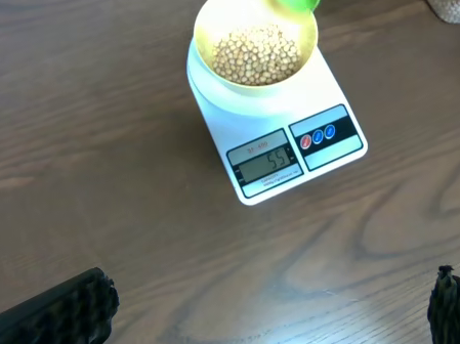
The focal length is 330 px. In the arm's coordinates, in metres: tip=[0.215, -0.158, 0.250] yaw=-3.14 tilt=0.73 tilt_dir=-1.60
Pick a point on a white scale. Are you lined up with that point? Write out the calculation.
White scale: pixel (288, 135)
Where the gripper would land if it went straight down: (268, 277)
Offset right in the image ≈ 0.019 m
Offset up in the image ≈ 0.146 m
Image right, in the arm's axes = (cos(yaw), sin(yaw)) = (cos(-3.14), sin(-3.14)) = (-1.000, -0.002)
Image up, in the arm's axes = (-sin(yaw), cos(yaw)) = (0.002, -1.000)
Move = offset right * image right + offset up * image up = 0.019 * (-1.000, -0.002) + 0.146 * (0.002, -1.000) = (-0.019, -0.146) m
Goal = tip + move = (0.215, -0.158) + (-0.019, -0.146) = (0.196, -0.304) m
Length of the move = sqrt((-0.019)^2 + (-0.146)^2) = 0.147 m
Lined up (within 0.02 m)? 0.147 >= 0.02, so no
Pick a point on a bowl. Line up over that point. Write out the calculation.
Bowl: pixel (236, 10)
Where the gripper would land if it went straight down: (268, 277)
Offset right in the image ≈ -0.038 m
Offset up in the image ≈ 0.266 m
Image right, in the arm's axes = (cos(yaw), sin(yaw)) = (cos(-3.14), sin(-3.14)) = (-1.000, -0.002)
Image up, in the arm's axes = (-sin(yaw), cos(yaw)) = (0.002, -1.000)
Move = offset right * image right + offset up * image up = -0.038 * (-1.000, -0.002) + 0.266 * (0.002, -1.000) = (0.039, -0.266) m
Goal = tip + move = (0.215, -0.158) + (0.039, -0.266) = (0.254, -0.424) m
Length of the move = sqrt(0.039^2 + (-0.266)^2) = 0.269 m
Lined up already (within 0.02 m)? 0.269 >= 0.02, so no
